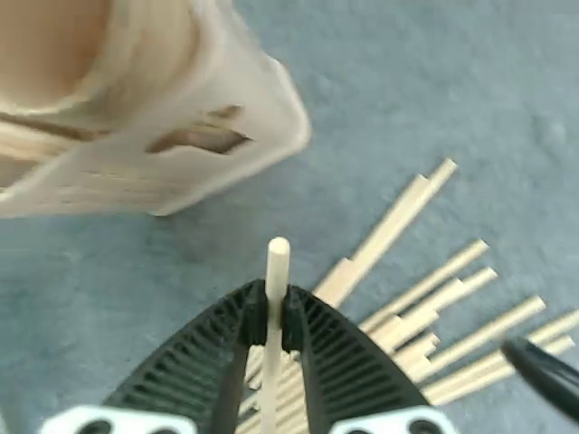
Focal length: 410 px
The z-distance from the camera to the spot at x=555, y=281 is 0.259 m.
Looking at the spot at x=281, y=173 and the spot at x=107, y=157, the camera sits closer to the spot at x=107, y=157.
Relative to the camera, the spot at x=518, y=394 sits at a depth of 0.264 m.
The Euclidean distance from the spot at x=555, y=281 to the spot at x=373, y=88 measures 0.172 m.
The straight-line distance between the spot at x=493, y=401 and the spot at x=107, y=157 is 0.270 m.
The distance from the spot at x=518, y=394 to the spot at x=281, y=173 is 0.215 m.
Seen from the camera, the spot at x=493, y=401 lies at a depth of 0.267 m.
